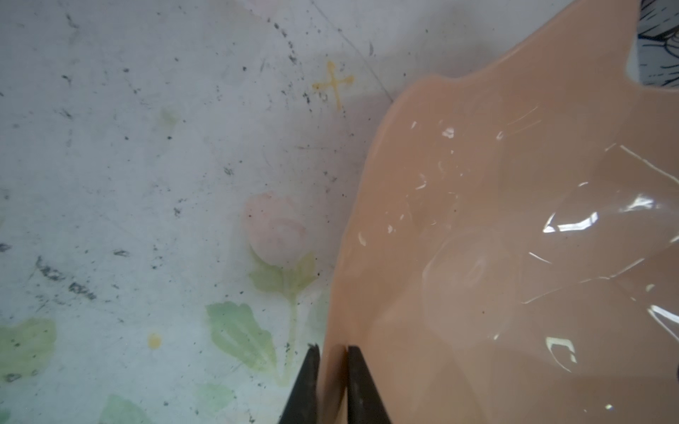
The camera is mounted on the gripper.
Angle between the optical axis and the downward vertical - 12 deg
